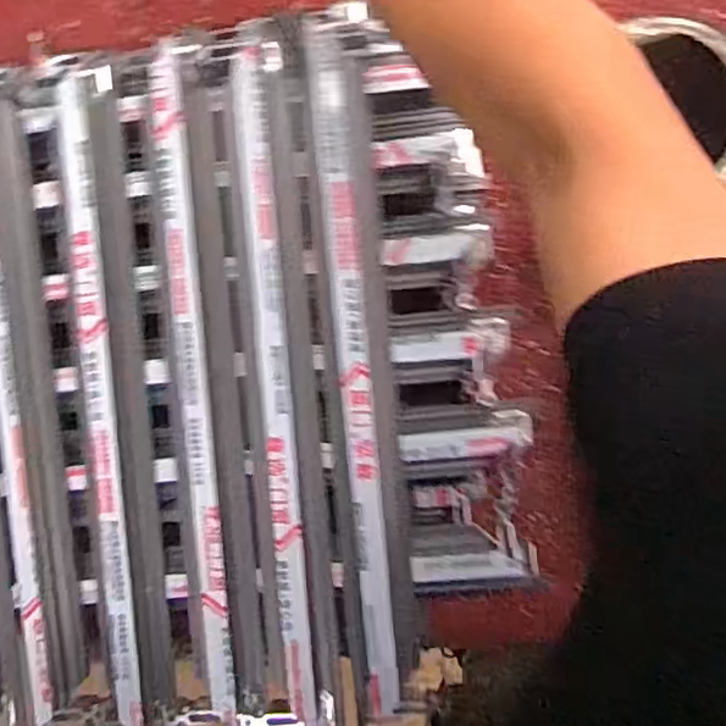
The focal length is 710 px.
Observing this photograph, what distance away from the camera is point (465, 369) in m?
0.525

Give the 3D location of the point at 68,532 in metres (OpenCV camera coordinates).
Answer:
(-0.229, 0.132, 0.555)

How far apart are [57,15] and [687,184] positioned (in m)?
0.570

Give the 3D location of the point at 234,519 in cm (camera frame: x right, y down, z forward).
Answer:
(-9.7, 11.9, 54.1)

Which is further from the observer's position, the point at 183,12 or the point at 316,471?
the point at 183,12

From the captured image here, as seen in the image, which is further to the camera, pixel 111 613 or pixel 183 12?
pixel 183 12

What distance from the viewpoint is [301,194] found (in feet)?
1.724

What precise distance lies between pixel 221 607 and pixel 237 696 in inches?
2.74

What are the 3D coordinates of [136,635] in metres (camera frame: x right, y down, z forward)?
(-0.169, 0.203, 0.530)

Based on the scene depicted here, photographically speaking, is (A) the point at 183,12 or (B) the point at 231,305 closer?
(B) the point at 231,305

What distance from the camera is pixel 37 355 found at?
1.787ft

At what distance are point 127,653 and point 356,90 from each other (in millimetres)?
441

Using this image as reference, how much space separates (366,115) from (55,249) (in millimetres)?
264

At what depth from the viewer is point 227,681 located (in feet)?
1.687

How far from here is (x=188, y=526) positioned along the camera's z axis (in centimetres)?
52.2

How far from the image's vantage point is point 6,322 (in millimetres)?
535

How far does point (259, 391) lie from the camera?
522 millimetres

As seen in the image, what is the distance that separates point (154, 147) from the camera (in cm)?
51.5

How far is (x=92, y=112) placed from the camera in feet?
1.736

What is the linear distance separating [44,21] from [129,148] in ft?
0.579

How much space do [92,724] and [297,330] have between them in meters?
0.331
